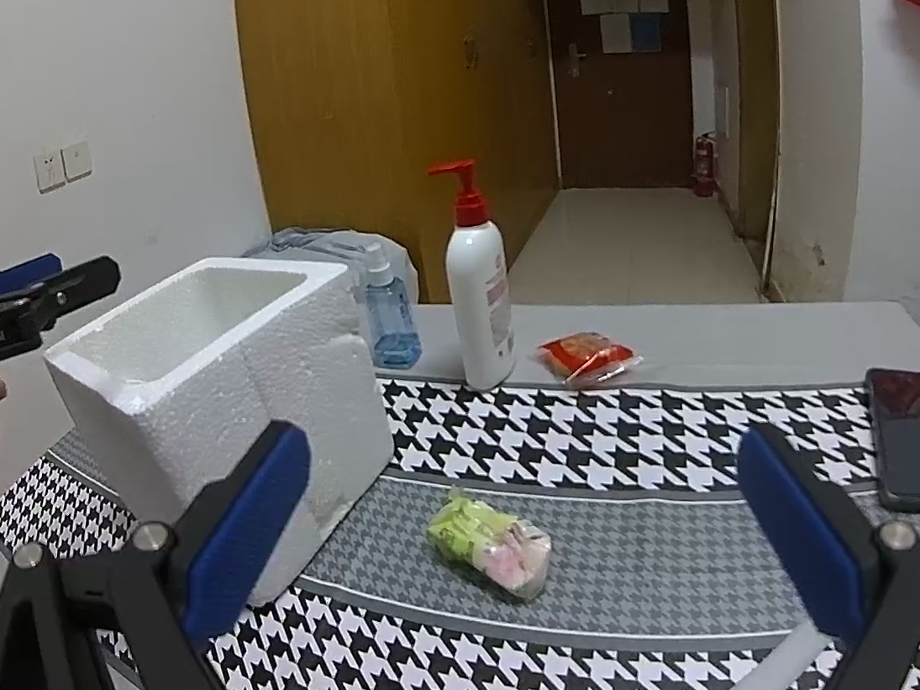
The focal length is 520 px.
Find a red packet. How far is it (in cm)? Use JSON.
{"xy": [587, 358], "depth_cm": 44.7}
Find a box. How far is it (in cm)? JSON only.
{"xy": [219, 379], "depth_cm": 22.6}
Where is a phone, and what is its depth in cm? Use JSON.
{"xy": [915, 438], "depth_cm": 30.0}
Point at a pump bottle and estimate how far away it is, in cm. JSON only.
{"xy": [480, 308], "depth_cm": 42.9}
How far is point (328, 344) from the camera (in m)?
0.309
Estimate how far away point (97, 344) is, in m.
0.275
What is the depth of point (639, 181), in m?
3.896
